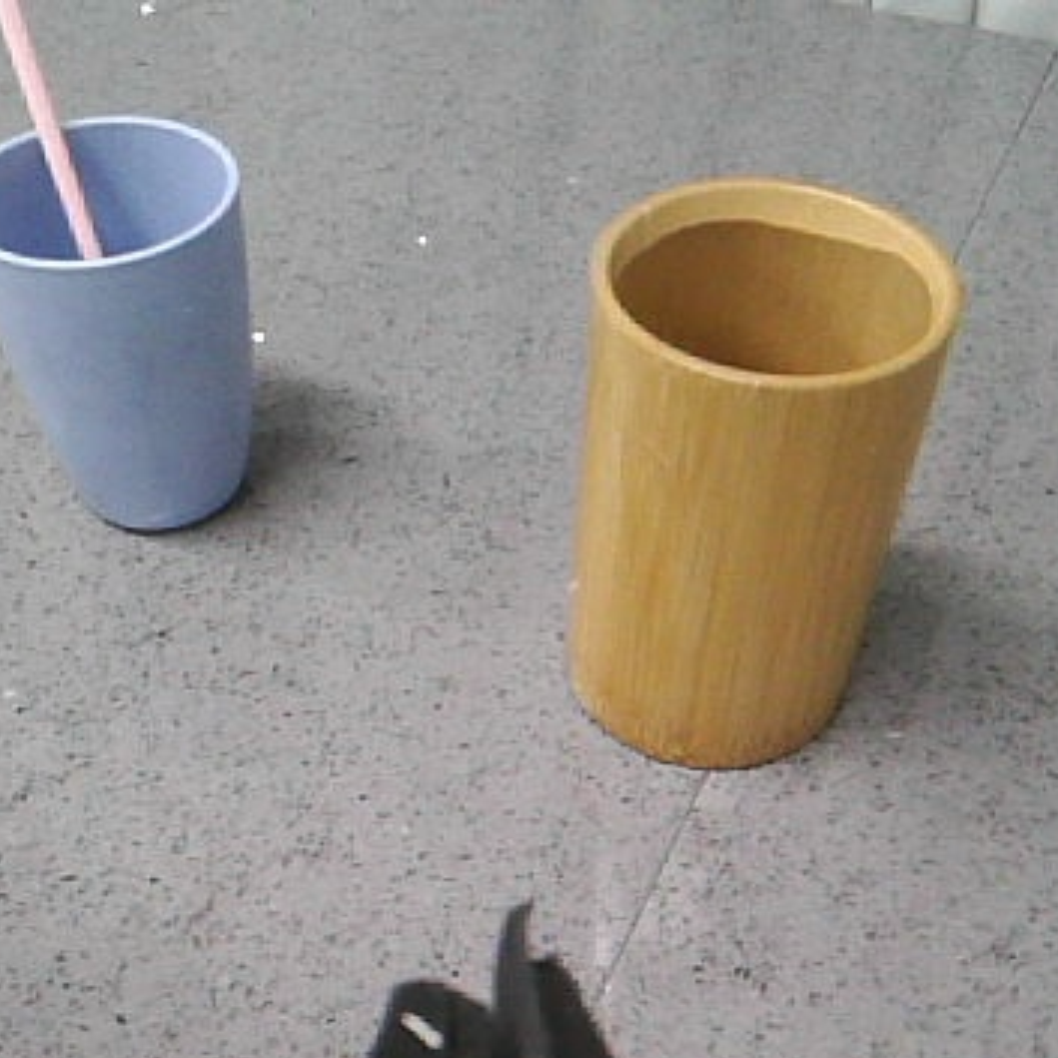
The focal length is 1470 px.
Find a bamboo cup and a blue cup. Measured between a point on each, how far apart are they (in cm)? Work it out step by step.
Bamboo cup: pixel (777, 316), depth ≈ 37.4 cm
Blue cup: pixel (130, 358), depth ≈ 40.7 cm
Gap in the image plane ≈ 17.1 cm
Depth gap = 40.7 - 37.4 = 3.3 cm
Total distance = √(gap in the image plane² + depth gap²) = √(17.1² + 3.3²) = 17.4 cm
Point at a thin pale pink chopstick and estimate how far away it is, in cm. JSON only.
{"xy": [25, 58], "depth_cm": 41.8}
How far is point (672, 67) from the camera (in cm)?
67.7
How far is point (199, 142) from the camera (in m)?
0.426
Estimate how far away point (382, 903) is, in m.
0.377
